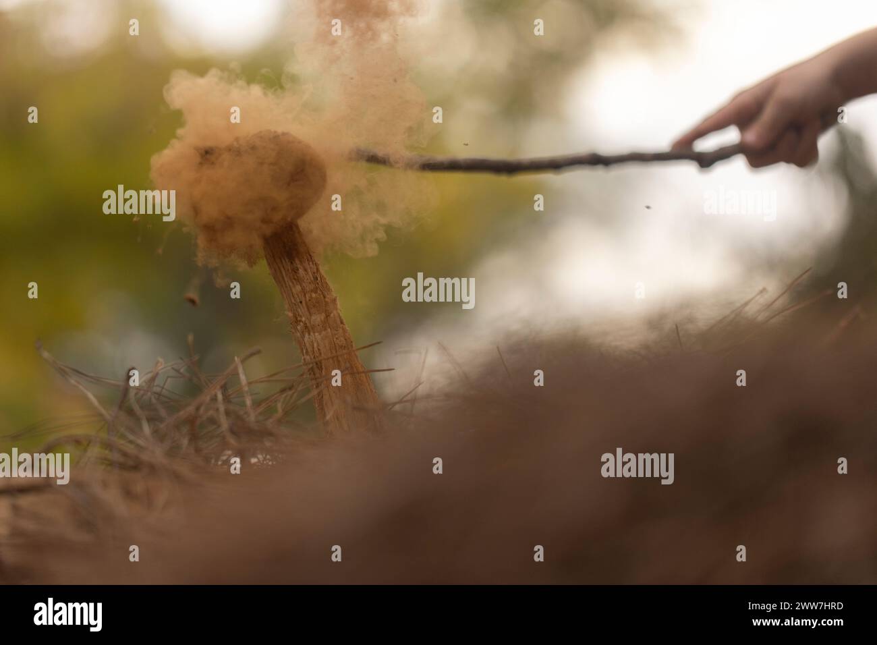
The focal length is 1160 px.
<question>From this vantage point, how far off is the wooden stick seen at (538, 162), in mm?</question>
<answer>657</answer>
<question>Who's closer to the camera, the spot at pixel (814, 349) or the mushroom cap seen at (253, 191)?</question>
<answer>spot at pixel (814, 349)</answer>
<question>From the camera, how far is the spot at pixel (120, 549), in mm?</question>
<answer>521</answer>
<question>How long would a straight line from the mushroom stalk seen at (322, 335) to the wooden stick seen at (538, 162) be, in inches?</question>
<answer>6.5</answer>
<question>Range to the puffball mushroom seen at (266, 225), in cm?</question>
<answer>68.3</answer>
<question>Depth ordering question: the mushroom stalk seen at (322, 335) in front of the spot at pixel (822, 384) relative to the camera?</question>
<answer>no</answer>
